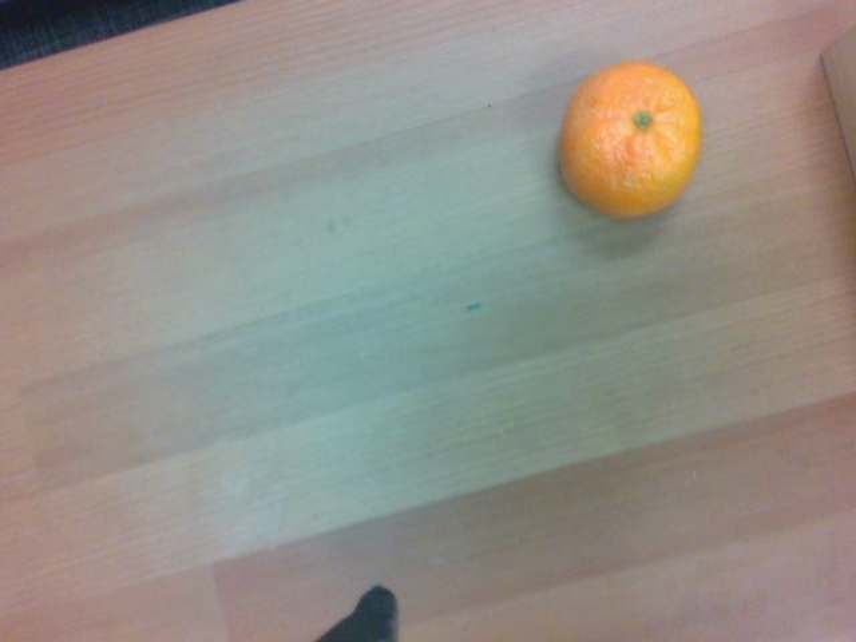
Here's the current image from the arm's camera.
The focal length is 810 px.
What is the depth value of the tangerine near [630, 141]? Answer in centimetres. 28.6
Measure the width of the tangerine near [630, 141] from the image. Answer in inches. 2.0
